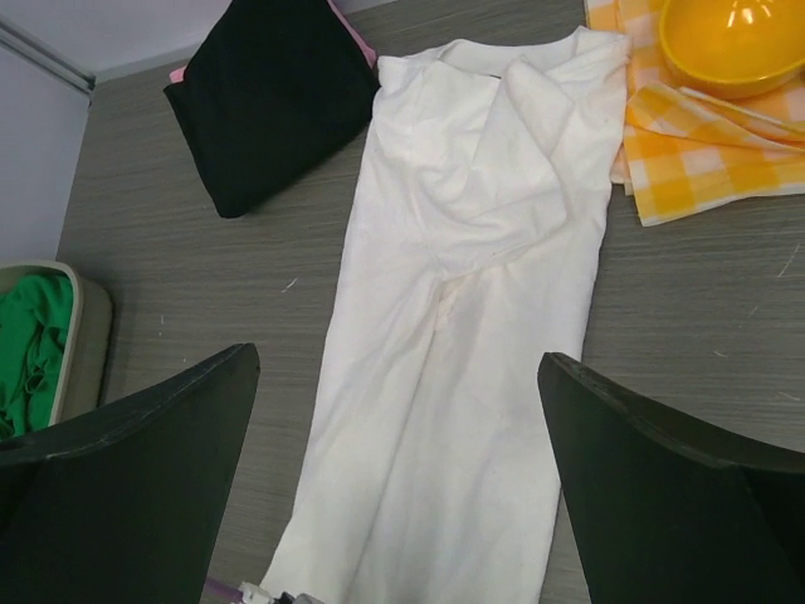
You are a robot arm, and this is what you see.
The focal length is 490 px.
In this photo, the way the cloth @ (429, 491) must go, left or right, to reach the yellow bowl @ (731, 49) is right.
Considering only the image's vertical axis, the way the yellow bowl @ (731, 49) lies from the cloth @ (429, 491) is up.
